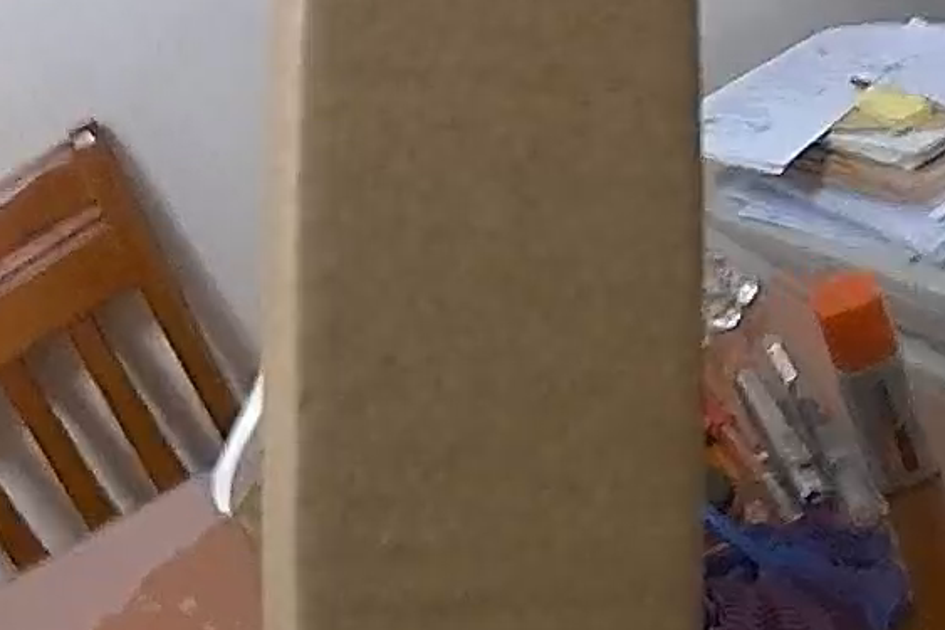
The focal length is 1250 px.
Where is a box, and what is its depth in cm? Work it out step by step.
Position in the image: (482, 148)
Edge pixels: (268, 197), (700, 201)
Apparent size = √((700 − 268)² + (201 − 197)²) = 432 px
Real size ≈ 3.2 cm
Depth = focal length × real size / apparent size = 1250 × 3.2 / 432 = 9.3 cm
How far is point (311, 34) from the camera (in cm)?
8.7
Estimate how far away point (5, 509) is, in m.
1.10
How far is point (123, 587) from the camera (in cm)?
59.4
